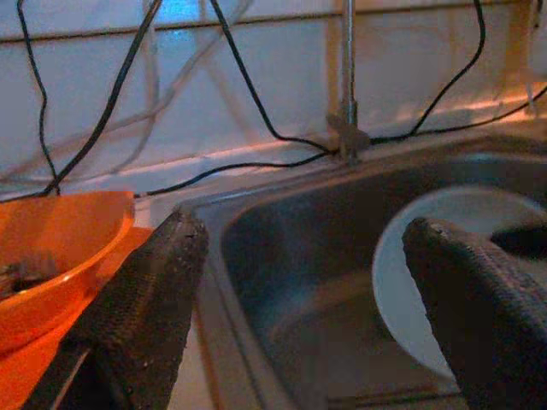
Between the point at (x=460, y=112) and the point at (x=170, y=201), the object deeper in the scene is the point at (x=460, y=112).
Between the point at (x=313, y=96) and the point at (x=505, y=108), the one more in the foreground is the point at (x=313, y=96).
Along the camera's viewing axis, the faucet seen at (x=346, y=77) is 479 mm out.
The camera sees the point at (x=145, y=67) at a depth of 422 mm.
